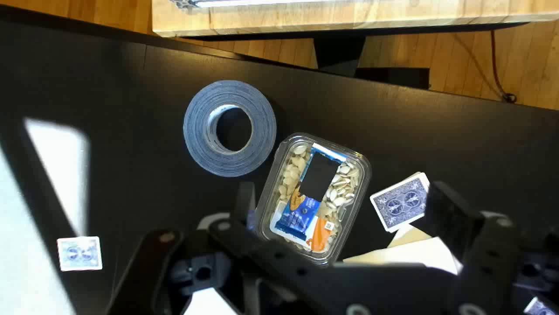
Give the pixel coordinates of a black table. [332, 104]
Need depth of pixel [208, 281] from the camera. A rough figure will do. 5 inches
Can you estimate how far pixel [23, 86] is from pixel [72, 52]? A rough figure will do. 5 inches
